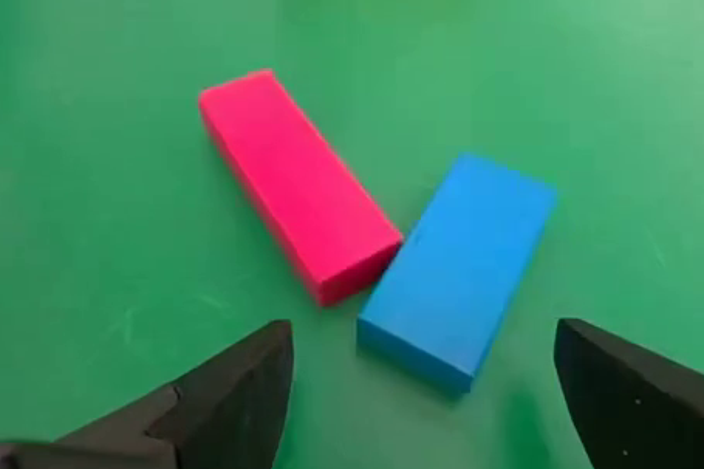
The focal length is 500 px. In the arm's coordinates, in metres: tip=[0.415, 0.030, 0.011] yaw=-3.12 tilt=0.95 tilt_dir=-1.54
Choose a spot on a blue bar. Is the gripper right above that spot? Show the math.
Blue bar: at (460, 270)
Going straight down, the gripper lands at: (421, 343)
Error right in the picture ~ 0.010 m
Error up in the picture ~ 0.019 m
Picture right, in the arm's axes = (cos(yaw), sin(yaw)) = (cos(-3.12), sin(-3.12)) = (-1.000, -0.022)
Picture up, in the arm's axes = (-sin(yaw), cos(yaw)) = (0.022, -1.000)
Move = error right * picture right + error up * picture up = 0.010 * (-1.000, -0.022) + 0.019 * (0.022, -1.000) = (-0.010, -0.019) m
Goal = tip + move = (0.415, 0.030) + (-0.010, -0.019) = (0.405, 0.011) m
Distance to move = sqrt((-0.010)**2 + (-0.019)**2) = 0.021 m
Lined up (within 0.02 m)? 0.021 >= 0.02, so no
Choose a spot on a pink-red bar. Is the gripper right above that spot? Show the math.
Pink-red bar: at (297, 181)
Going straight down, the gripper lands at: (421, 343)
Error right in the picture ~ -0.031 m
Error up in the picture ~ 0.046 m
Picture right, in the arm's axes = (cos(yaw), sin(yaw)) = (cos(-3.12), sin(-3.12)) = (-1.000, -0.022)
Picture up, in the arm's axes = (-sin(yaw), cos(yaw)) = (0.022, -1.000)
Move = error right * picture right + error up * picture up = -0.031 * (-1.000, -0.022) + 0.046 * (0.022, -1.000) = (0.032, -0.045) m
Goal = tip + move = (0.415, 0.030) + (0.032, -0.045) = (0.447, -0.015) m
Distance to move = sqrt(0.032**2 + (-0.045)**2) = 0.055 m
Lined up (within 0.02 m)? 0.055 >= 0.02, so no
